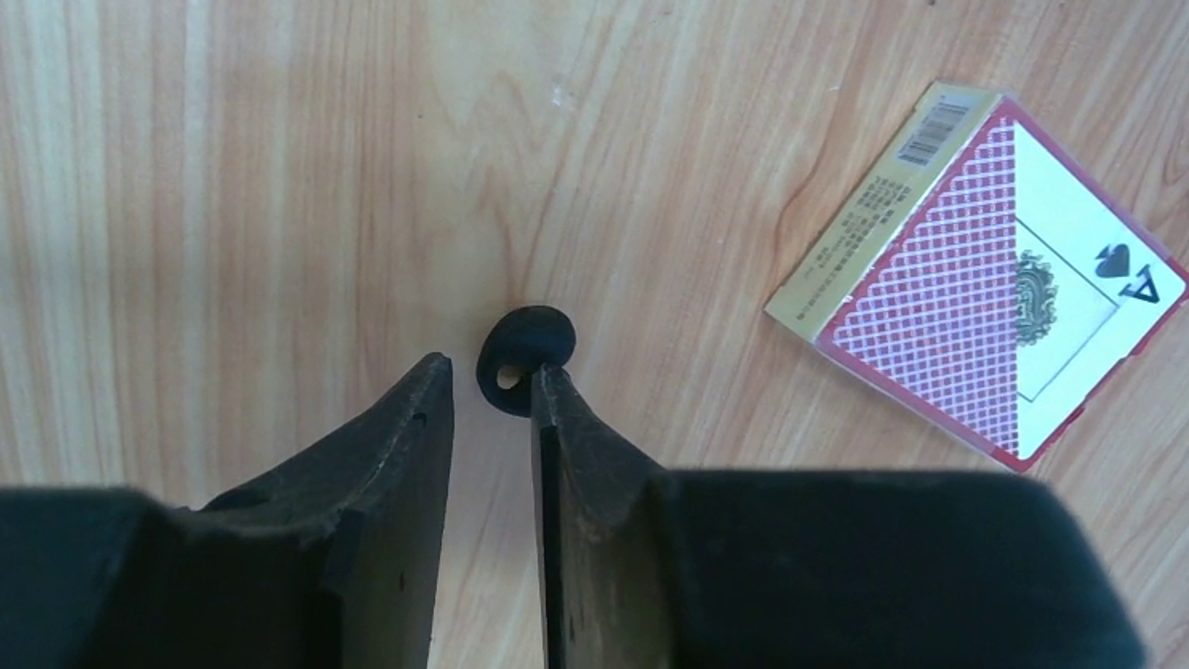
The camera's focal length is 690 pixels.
Q: Please work out how wide the playing-card box is. (Unit: inches) Number only.
A: 2.5
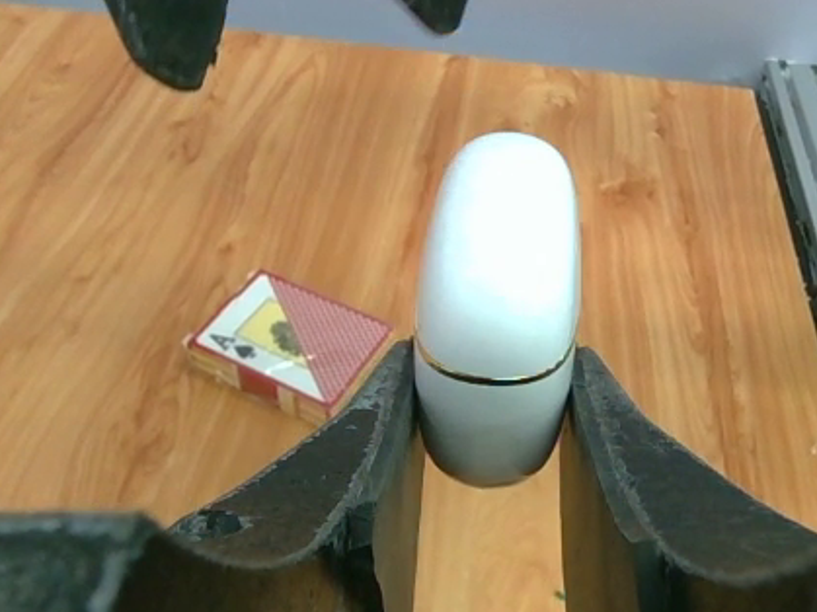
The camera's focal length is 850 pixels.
Q: Please work out how wide the white charging case is. (Unit: inches) Number only.
A: 0.8
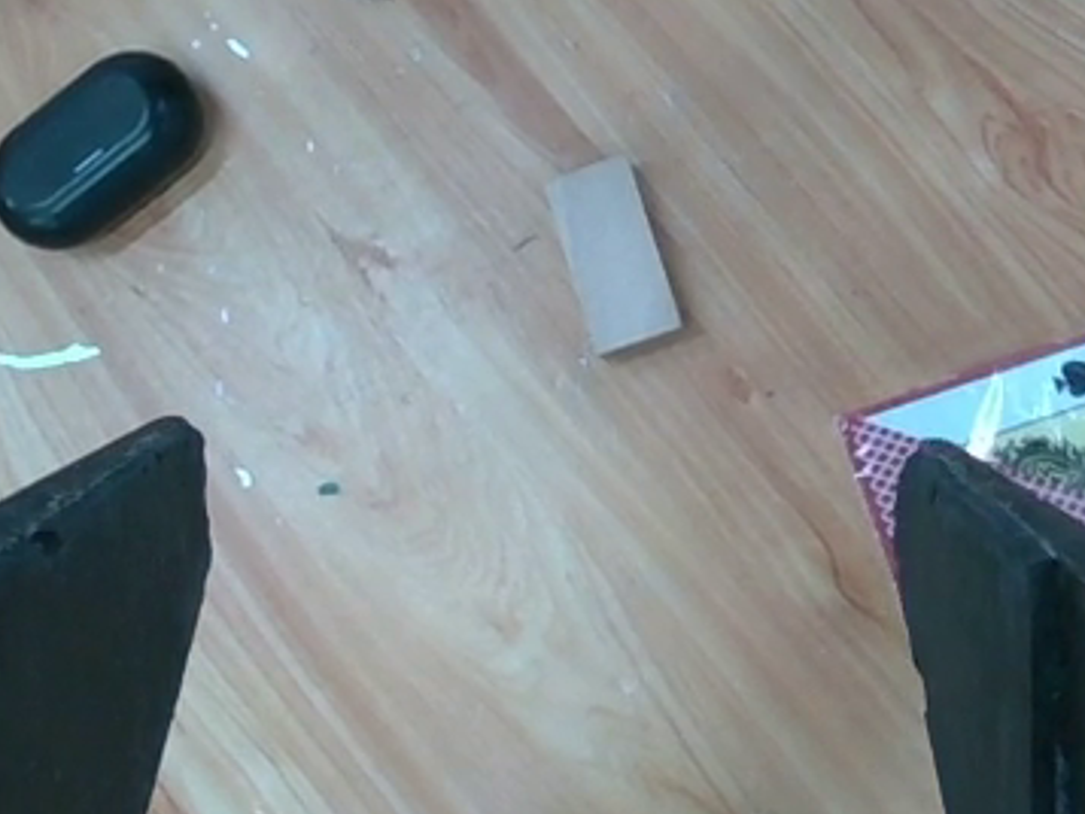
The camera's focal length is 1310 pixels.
Q: Please work out how wide the closed black case is. (Unit: inches) Number only.
A: 1.6
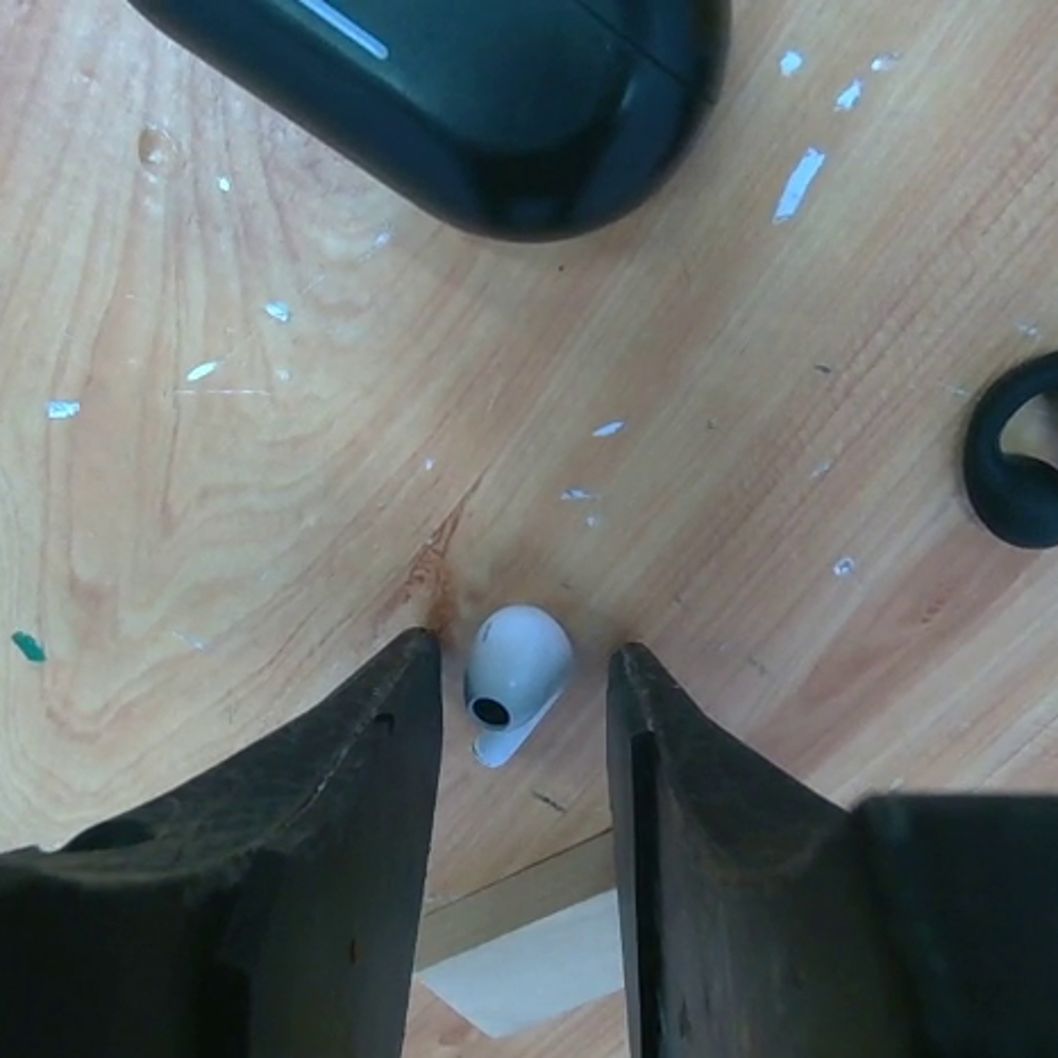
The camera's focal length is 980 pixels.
Q: Please work out how wide the white earbud is. (Unit: inches) Number only.
A: 0.8
